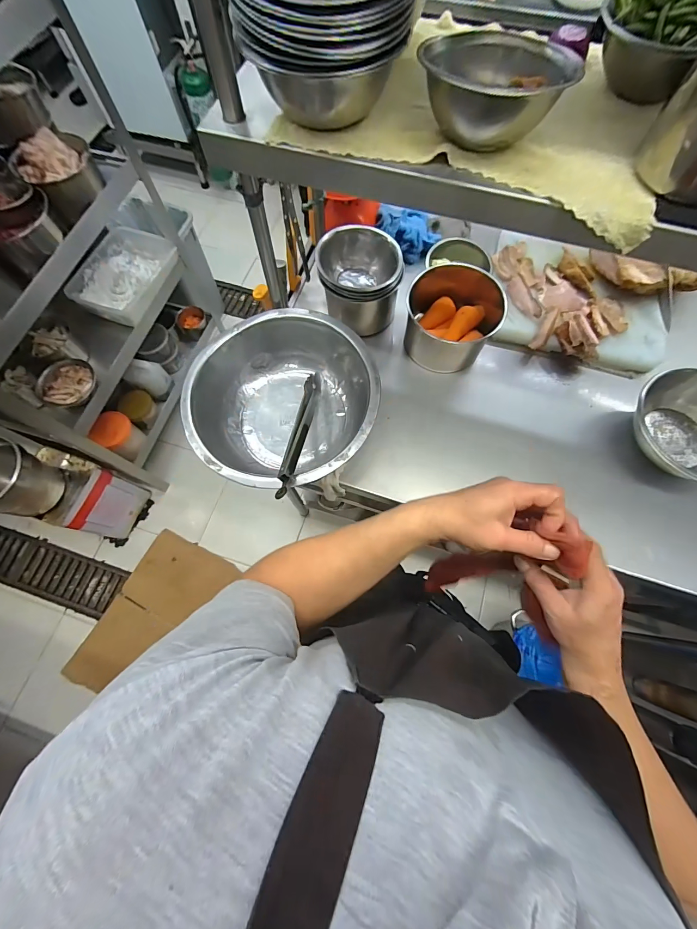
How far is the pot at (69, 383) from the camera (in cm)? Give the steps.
Edge pixels: (35, 384), (96, 384)
Real size ≈ 19.2 cm
Size in pixels = 96 − 35 = 61 px
Focal length ≈ 350 px
Depth = focal length × real size / size in pixels = 350 × 19.2 / 61 = 110.2 cm
